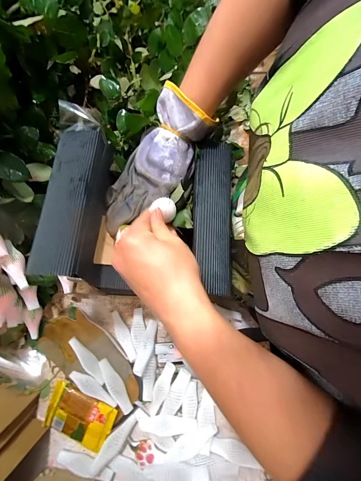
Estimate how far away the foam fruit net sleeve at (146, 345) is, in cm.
39.5
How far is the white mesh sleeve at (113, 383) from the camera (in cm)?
38.3
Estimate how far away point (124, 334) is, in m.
0.410
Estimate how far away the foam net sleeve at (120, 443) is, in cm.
35.6
